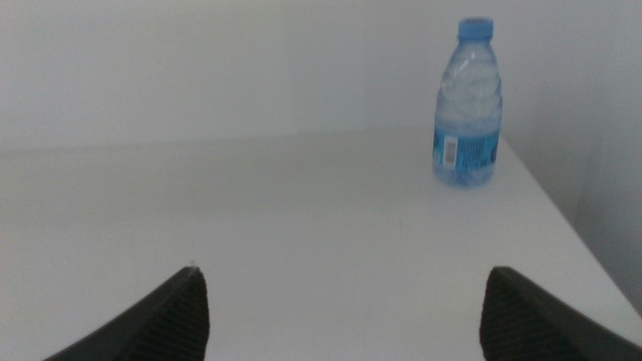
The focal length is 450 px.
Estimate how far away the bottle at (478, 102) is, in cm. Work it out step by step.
Actual size ≈ 6.2 cm
Edge pixels: (437, 97), (502, 106)
Size in pixels = sqrt((502 - 437)^2 + (106 - 97)^2) = 66 px
Depth = focal length * actual size / size in pixels = 450 * 6.2 / 66 = 42.3 cm
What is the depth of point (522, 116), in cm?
61.9
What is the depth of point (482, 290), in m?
0.36
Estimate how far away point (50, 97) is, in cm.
62.1
